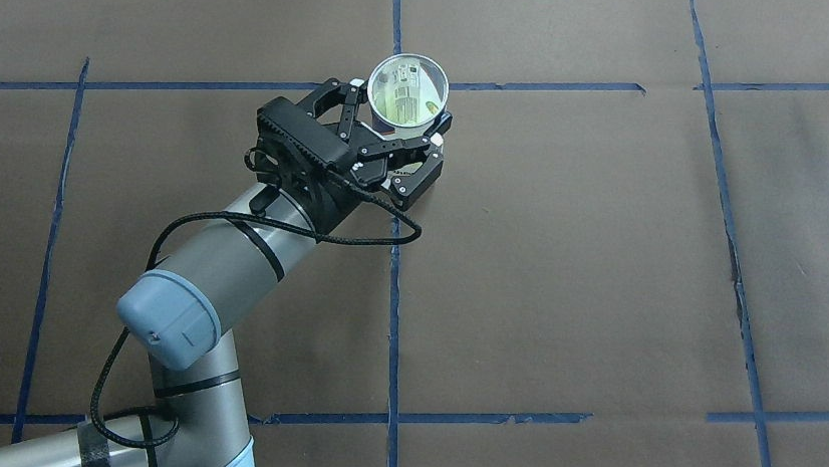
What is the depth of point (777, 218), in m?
0.838
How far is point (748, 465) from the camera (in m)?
0.740
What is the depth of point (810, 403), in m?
0.764
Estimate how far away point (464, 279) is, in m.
0.808
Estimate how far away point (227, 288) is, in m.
0.535
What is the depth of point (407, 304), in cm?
79.5
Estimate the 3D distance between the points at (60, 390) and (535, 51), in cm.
68.7
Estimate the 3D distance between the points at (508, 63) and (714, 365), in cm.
43.1
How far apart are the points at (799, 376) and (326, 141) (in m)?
0.602
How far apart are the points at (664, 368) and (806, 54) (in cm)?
46.2
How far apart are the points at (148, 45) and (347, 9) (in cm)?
26.5
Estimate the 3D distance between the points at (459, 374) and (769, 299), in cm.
36.5
